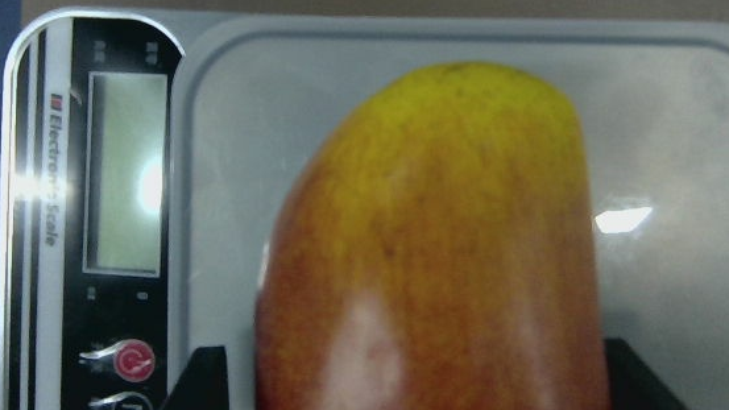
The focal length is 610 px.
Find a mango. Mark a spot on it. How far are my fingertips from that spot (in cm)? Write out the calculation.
Where the fingertips would meet: pixel (405, 357), depth ≈ 16.0 cm
Mango: pixel (429, 319), depth ≈ 10.0 cm
Ahead = object depth − fingertip depth = 10.0 − 16.0 = -6.0 cm
Right of the fingertips ≈ -0.1 cm
Down from the fingertips ≈ -2.8 cm
Straight-line distance = √(ahead² + right² + down²) = √((-6.0)² + (-0.1)² + (-2.8)²) = 6.6 cm
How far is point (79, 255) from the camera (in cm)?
16.7
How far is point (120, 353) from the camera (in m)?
0.166
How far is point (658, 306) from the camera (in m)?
0.150
